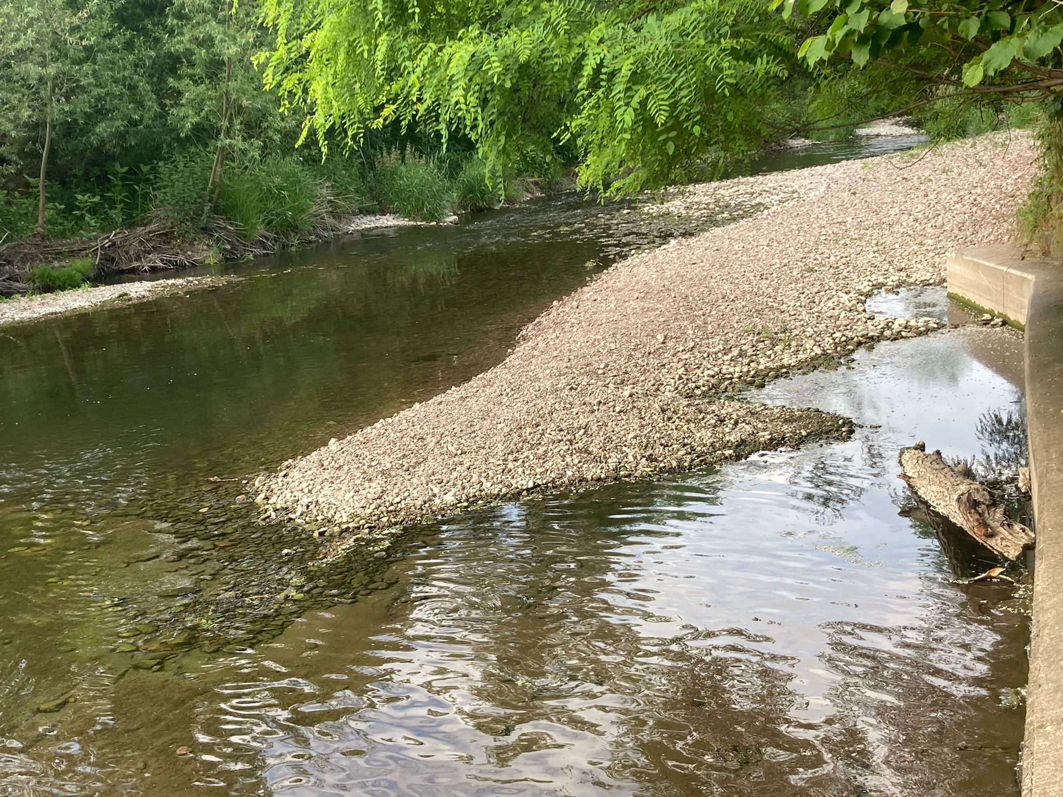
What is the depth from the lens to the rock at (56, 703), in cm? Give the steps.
Edge pixels: (36, 711), (76, 698)
True size across the view ≈ 23.7 cm
Size in the image = sqrt((76 - 36)^2 + (711 - 698)^2) = 42 px
Focal length ≈ 970 px
Depth = focal length * true size / size in the image = 970 * 23.7 / 42 = 547.4 cm
